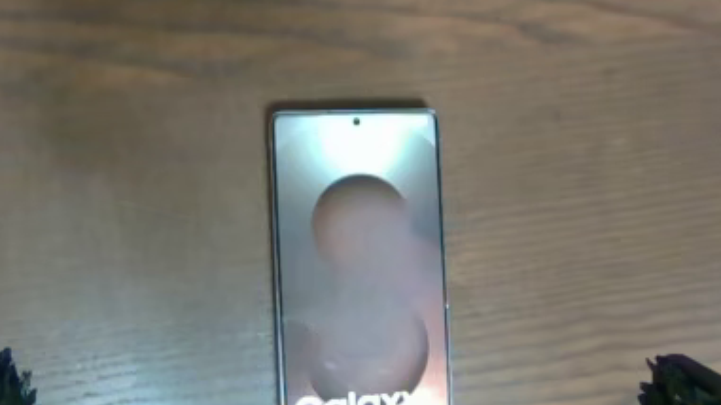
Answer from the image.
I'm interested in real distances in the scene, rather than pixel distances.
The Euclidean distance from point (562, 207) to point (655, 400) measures 0.226 m.
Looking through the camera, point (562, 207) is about 0.311 m away.
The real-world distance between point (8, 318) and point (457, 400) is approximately 0.199 m.
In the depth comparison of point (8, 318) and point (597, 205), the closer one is point (8, 318).
